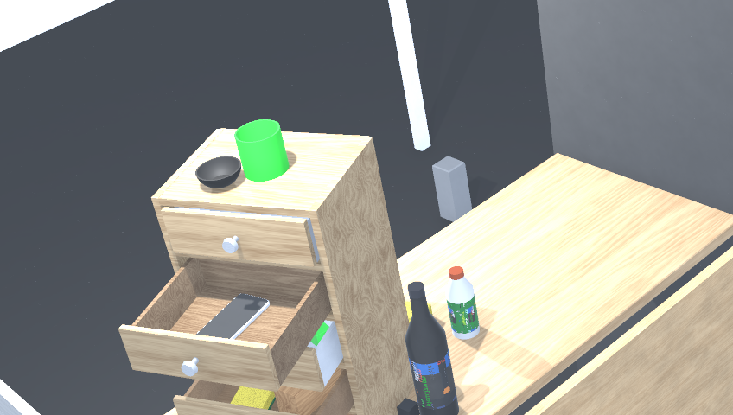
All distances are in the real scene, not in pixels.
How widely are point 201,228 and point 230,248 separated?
75 mm

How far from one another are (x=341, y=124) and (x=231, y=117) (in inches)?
21.59

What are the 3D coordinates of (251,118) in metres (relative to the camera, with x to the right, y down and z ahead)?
(-0.503, -0.389, 5.409)

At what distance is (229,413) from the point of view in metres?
2.171

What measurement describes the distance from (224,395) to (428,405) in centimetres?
38.7

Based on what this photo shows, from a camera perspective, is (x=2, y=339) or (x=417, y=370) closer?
(x=417, y=370)

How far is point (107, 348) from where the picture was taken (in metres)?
4.147

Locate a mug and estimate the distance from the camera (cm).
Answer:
(262, 150), 209.3 cm

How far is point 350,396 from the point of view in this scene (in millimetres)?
2240

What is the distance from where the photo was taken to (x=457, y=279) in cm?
248.9

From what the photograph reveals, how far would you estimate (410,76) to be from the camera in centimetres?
472.8

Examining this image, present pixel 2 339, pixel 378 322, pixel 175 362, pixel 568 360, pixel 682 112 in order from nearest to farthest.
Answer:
pixel 175 362, pixel 378 322, pixel 568 360, pixel 682 112, pixel 2 339

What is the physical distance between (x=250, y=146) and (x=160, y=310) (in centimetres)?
32.9

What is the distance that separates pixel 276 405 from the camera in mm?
2284

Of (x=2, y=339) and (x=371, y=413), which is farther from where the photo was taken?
(x=2, y=339)

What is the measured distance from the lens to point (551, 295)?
8.615ft

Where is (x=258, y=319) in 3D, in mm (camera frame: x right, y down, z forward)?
(-188, 195, 2152)

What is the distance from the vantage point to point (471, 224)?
9.550 ft
